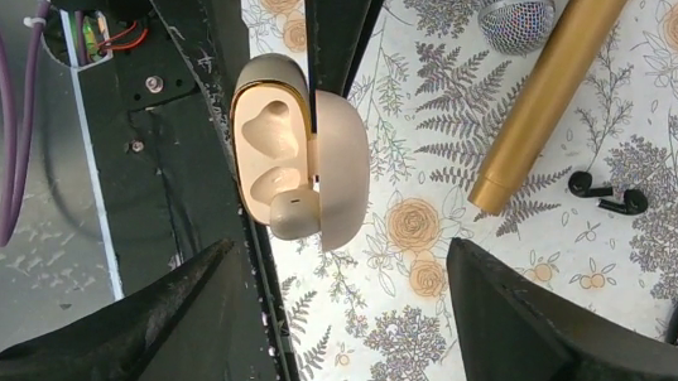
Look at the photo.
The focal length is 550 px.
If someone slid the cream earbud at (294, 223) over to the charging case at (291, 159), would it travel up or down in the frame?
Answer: Up.
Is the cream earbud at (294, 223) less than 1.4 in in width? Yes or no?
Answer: Yes.
